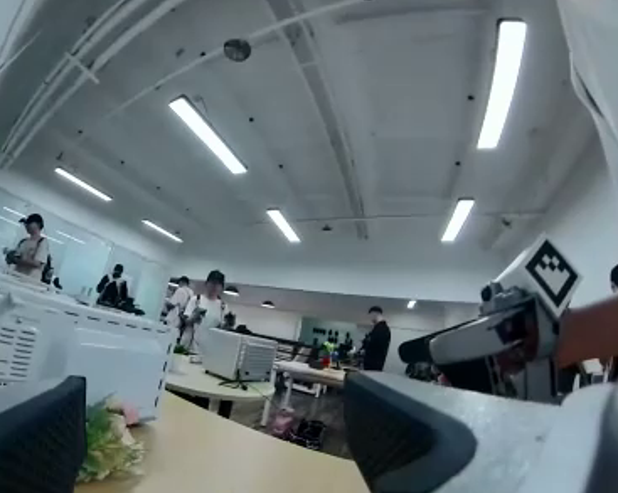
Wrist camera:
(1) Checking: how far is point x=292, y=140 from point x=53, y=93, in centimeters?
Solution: roughly 306.8 centimeters
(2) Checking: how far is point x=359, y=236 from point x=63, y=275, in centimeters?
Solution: roughly 625.4 centimeters
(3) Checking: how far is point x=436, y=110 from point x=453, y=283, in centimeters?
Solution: roughly 329.3 centimeters
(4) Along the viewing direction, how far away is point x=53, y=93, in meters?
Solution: roughly 1.537 meters
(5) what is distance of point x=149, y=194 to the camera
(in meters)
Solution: roughly 4.902 meters
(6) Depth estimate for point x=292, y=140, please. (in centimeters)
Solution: roughly 349.0 centimeters
